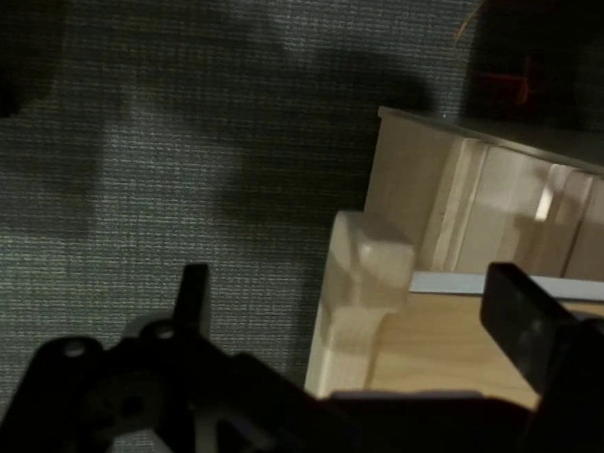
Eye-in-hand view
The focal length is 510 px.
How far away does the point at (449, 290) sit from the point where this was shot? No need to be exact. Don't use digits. twenty centimetres
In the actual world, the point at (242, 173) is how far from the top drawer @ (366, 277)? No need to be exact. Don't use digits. seventy-three centimetres
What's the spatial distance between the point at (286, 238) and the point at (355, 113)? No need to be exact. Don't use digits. twenty-five centimetres
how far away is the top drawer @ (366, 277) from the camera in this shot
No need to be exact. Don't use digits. seventeen centimetres
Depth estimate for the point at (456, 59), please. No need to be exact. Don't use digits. eighty-nine centimetres
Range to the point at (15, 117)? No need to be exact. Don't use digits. seventy-seven centimetres
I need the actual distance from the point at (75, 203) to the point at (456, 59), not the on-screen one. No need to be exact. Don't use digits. sixty-nine centimetres
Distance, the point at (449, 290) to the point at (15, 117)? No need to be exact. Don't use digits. seventy-nine centimetres
